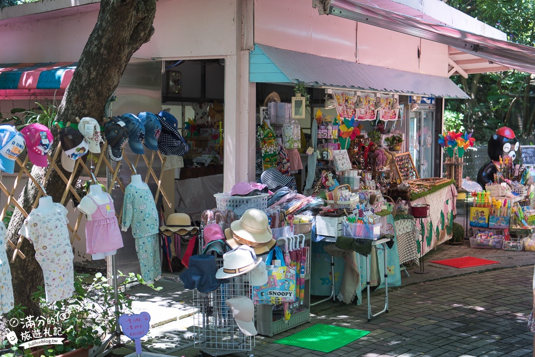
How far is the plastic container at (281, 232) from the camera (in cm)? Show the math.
Edge pixels: (272, 234), (293, 230)
Actual size ≈ 22.3 cm
Apparent size = √((293 - 272)² + (234 - 230)²) = 21 px
Focal length ≈ 580 px
Depth = focal length · actual size / apparent size = 580 · 22.3 / 21 = 615.9 cm
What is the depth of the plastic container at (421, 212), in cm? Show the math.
Edge pixels: (410, 208), (429, 208)
Actual size ≈ 28.6 cm
Apparent size = 429 - 410 = 19 px
Depth = focal length · actual size / apparent size = 580 · 28.6 / 19 = 873.1 cm
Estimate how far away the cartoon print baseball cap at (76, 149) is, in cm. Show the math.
Edge pixels: (69, 125), (72, 172)
Actual size ≈ 38.6 cm
Apparent size = √((72 - 69)² + (172 - 125)²) = 47 px
Depth = focal length · actual size / apparent size = 580 · 38.6 / 47 = 476.3 cm
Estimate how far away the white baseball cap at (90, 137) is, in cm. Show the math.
Edge pixels: (83, 117), (100, 152)
Actual size ≈ 33.2 cm
Apparent size = √((100 - 83)² + (152 - 117)²) = 39 px
Depth = focal length · actual size / apparent size = 580 · 33.2 / 39 = 493.7 cm
